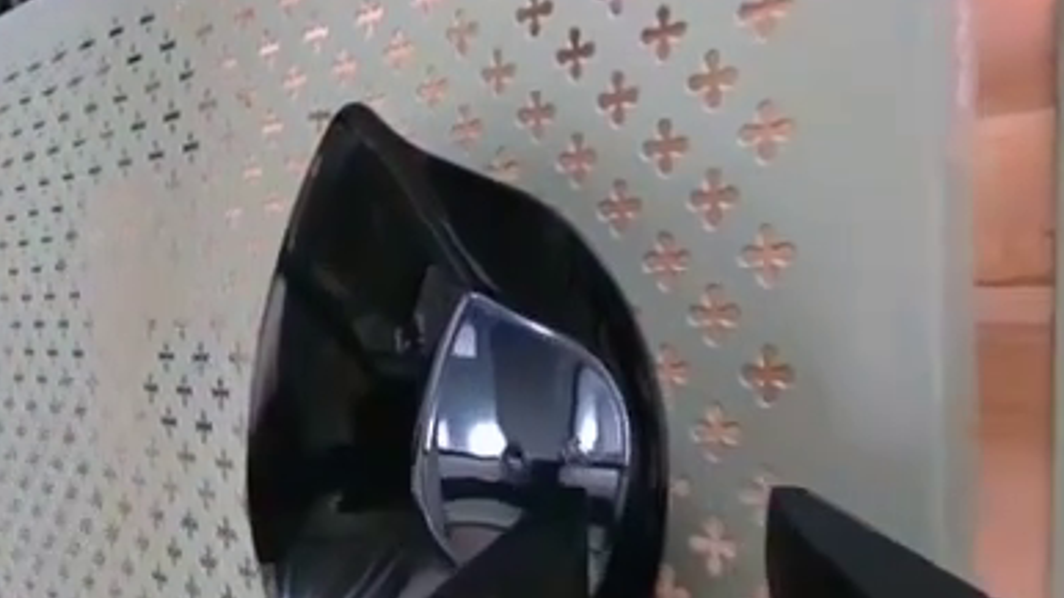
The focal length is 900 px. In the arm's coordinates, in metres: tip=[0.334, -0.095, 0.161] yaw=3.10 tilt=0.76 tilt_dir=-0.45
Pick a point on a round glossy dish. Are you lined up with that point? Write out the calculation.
Round glossy dish: at (450, 464)
Spot straight below the gripper: (1057, 398)
Error right in the image ≈ -0.025 m
Error up in the image ≈ 0.006 m, after correcting for the viewing angle (in raw pixels, the point is below the landing spot)
Image right, in the arm's axes = (cos(yaw), sin(yaw)) = (cos(3.10), sin(3.10)) = (-0.999, 0.042)
Image up, in the arm's axes = (-sin(yaw), cos(yaw)) = (-0.042, -0.999)
Move = error right × image right + error up × image up = -0.025 × (-0.999, 0.042) + 0.006 × (-0.042, -0.999) = (0.025, -0.007) m
Target = tip + move = (0.334, -0.095) + (0.025, -0.007) = (0.359, -0.102) m
Distance to move = √(0.025² + (-0.007)²) = 0.026 m
Lined up (within 0.02 m)? 0.026 ≥ 0.02, so no
